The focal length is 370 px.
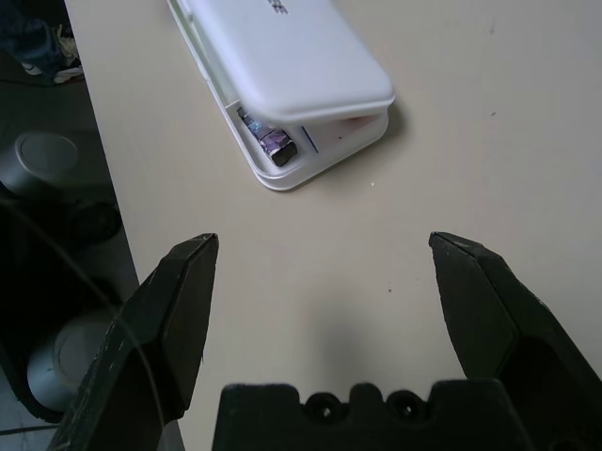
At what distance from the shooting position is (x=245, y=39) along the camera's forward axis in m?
0.18

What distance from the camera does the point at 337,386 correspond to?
0.606 feet

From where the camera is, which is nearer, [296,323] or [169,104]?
[296,323]

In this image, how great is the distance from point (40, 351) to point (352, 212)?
0.33m

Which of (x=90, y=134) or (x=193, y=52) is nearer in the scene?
(x=193, y=52)

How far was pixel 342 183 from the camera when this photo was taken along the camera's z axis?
0.715 feet

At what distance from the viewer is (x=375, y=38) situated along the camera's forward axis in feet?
0.80

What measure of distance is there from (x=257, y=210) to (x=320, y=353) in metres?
0.09

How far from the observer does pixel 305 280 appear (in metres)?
0.20

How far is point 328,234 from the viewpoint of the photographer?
8.28 inches

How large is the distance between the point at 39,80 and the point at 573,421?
1710 millimetres

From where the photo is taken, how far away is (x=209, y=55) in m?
0.27

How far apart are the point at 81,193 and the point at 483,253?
457 millimetres

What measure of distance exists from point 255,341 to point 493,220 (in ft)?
0.47

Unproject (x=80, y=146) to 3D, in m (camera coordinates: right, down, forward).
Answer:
(-0.262, -0.095, 0.447)

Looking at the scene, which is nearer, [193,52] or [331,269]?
[331,269]

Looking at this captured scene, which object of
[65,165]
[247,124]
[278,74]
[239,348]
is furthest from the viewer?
[65,165]

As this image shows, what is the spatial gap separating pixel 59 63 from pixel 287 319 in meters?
1.51

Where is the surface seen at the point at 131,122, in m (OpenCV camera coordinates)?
(-0.120, -0.074, 0.268)

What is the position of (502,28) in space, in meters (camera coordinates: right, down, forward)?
(0.127, -0.120, 0.226)

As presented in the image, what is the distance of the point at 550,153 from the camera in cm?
19.7

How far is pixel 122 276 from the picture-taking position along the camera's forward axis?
105.2 centimetres

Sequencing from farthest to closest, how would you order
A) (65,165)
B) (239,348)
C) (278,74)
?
(65,165), (239,348), (278,74)
